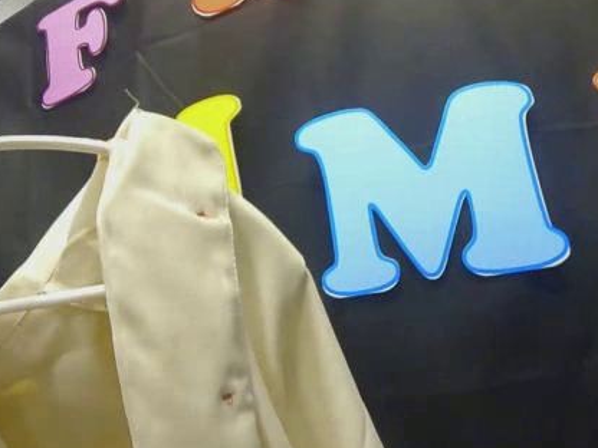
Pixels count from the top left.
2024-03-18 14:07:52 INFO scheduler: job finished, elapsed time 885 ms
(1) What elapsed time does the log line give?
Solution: The elapsed time given is 885 ms.
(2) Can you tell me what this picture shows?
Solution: A cream garment on a white hanger is in front of a black surface decorated with colourful letters, including an F and an M.
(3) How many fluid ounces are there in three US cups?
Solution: Three US cups hold 24 US fluid ounces.
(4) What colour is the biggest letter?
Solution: Light blue with a darker blue outline
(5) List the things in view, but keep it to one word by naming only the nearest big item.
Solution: Garment
(6) Find the distance between the point at (x=444, y=398) and the camera.
Solution: ~58.1 cm.
